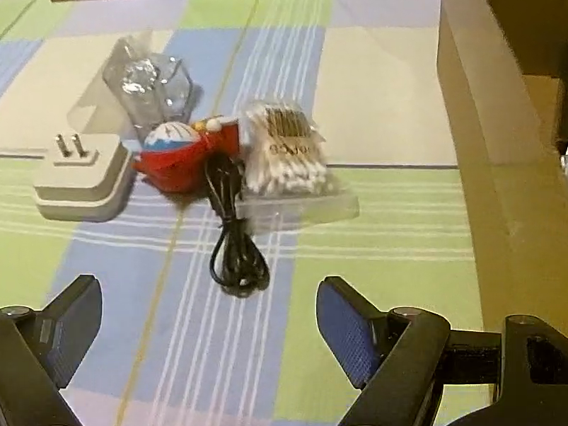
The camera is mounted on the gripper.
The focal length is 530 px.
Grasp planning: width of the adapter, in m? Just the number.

0.069

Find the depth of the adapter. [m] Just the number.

0.352

